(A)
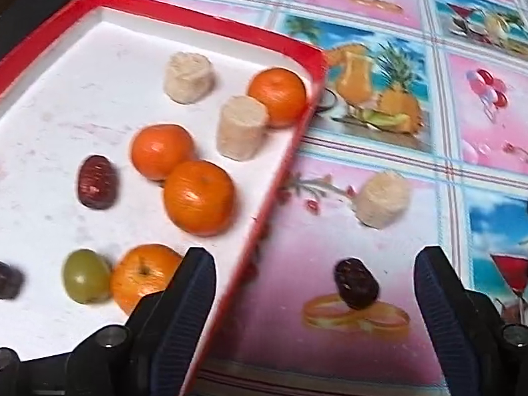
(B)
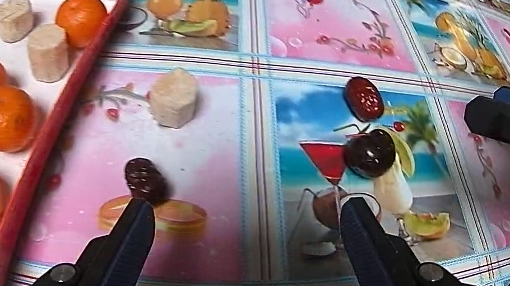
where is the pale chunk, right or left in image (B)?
left

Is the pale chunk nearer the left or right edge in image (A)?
right

